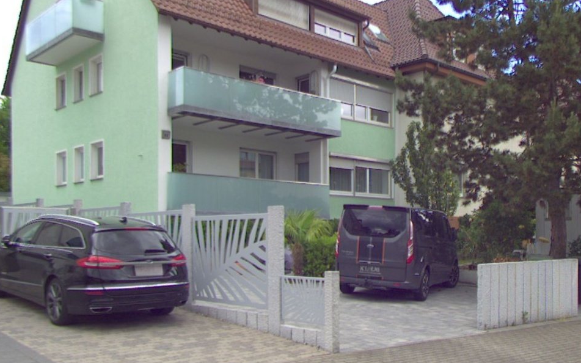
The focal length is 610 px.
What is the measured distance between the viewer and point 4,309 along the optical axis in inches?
380

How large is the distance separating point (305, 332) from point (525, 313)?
4.64 metres

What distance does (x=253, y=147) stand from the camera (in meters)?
21.3

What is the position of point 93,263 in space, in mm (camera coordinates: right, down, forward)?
(-2655, 1076, 8361)

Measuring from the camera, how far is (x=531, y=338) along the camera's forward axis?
29.1 feet

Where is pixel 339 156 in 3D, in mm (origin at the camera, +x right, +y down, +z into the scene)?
(1816, -861, 22035)

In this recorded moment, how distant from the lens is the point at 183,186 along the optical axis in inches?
683

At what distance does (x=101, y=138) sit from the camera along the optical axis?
65.6 ft

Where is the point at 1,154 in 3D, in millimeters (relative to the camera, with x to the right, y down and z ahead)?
(-16619, -1385, 36766)

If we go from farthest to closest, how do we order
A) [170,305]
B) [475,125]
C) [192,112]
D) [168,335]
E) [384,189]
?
1. [384,189]
2. [192,112]
3. [475,125]
4. [170,305]
5. [168,335]

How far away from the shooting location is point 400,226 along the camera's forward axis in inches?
487

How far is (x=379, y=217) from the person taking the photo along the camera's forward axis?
49.5 ft

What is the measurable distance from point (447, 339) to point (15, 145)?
22.7 metres

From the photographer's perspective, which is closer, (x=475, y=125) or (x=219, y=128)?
(x=475, y=125)

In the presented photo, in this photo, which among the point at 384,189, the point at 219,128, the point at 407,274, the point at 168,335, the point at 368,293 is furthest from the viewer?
the point at 384,189

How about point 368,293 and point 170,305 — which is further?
point 368,293

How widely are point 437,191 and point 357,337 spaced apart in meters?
14.8

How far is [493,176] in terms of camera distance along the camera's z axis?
47.1 feet

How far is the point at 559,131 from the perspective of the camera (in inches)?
499

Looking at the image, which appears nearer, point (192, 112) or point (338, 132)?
point (192, 112)

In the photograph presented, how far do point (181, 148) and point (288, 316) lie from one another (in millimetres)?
11512

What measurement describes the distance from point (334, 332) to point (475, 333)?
2239 millimetres

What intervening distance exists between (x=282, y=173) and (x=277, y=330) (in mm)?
13694
